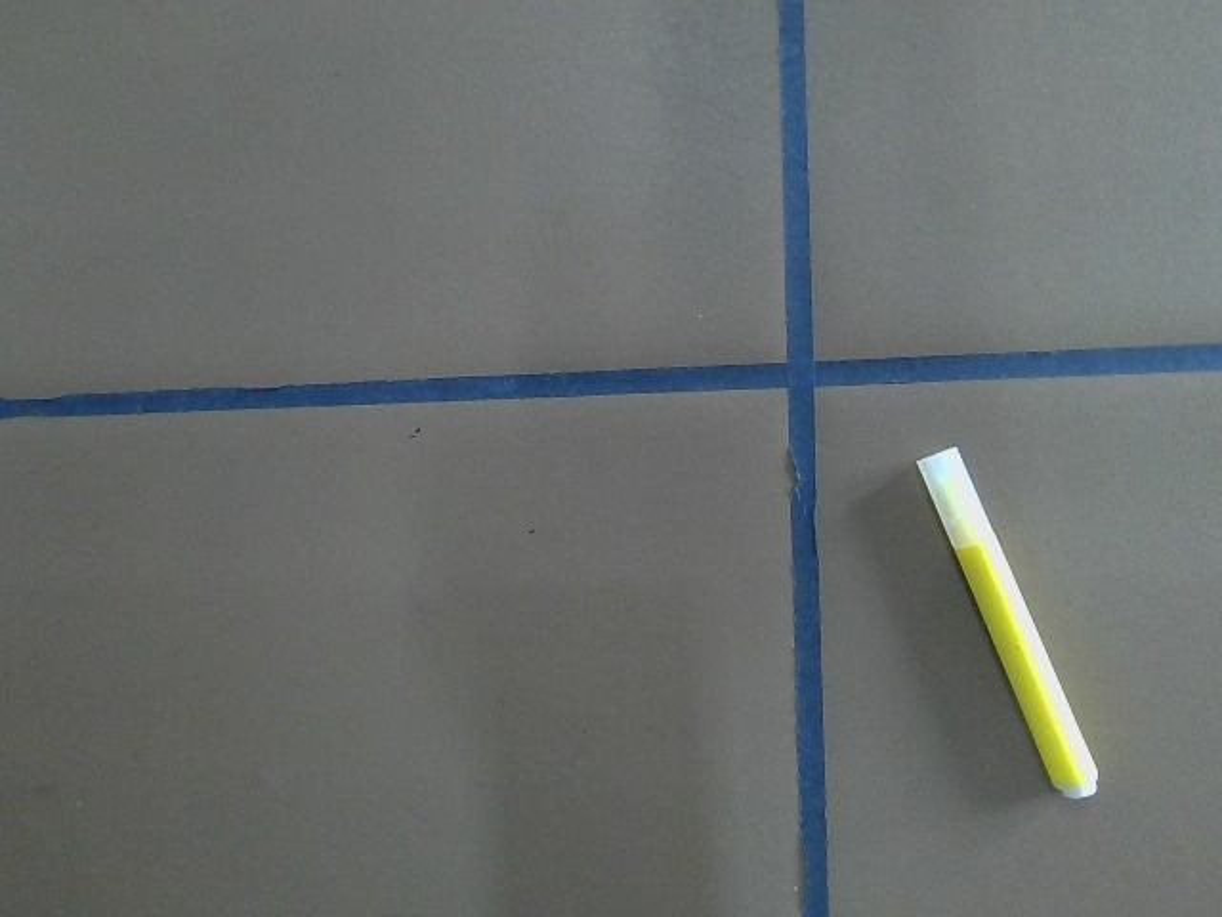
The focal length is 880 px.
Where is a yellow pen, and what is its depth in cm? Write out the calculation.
Pixel: (957, 501)
Endpoints: (936, 455), (1083, 797)
Size in the image = √((1083 - 936)² + (797 - 455)²) = 372 px
True size ≈ 13.2 cm
Depth = focal length × true size / size in the image = 880 × 13.2 / 372 = 31.2 cm
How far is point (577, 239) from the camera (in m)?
0.364
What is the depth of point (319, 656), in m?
0.372
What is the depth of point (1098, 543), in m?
0.328
